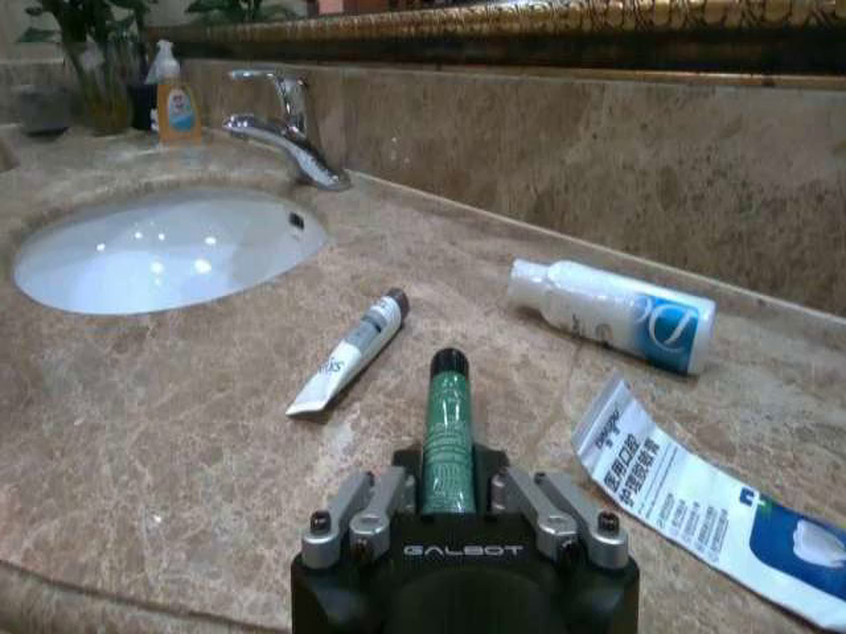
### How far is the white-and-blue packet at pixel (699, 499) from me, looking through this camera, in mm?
That's 205 millimeters.

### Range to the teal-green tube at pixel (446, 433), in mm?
The camera is 214 millimeters from the teal-green tube at pixel (446, 433).

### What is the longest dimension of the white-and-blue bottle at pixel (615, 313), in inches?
around 5.5 inches

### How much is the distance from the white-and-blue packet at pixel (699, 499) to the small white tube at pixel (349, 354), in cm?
Close to 20.3 centimeters.

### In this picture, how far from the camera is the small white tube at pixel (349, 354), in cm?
Around 28.2 centimeters.

